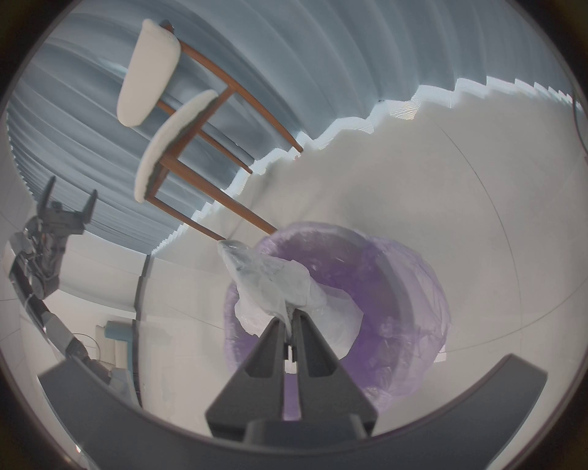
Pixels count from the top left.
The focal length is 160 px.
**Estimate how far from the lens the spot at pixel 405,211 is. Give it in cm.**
about 33.0 cm

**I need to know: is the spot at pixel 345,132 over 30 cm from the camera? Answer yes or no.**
yes

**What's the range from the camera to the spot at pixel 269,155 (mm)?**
about 784 mm

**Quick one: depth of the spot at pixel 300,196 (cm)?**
about 56.1 cm

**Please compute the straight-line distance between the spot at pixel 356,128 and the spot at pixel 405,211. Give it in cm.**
about 40.7 cm

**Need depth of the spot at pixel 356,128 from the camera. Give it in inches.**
about 20.6 in

